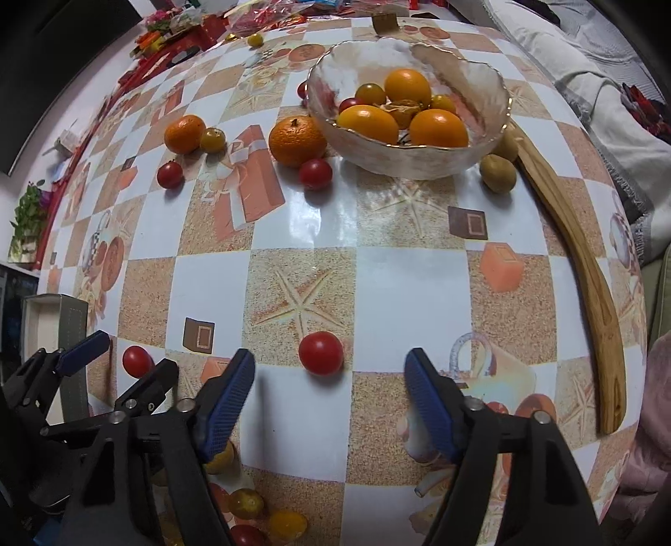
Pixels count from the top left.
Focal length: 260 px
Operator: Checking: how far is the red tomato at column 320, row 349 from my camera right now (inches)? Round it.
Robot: 4
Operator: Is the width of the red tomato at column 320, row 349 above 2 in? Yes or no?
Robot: No
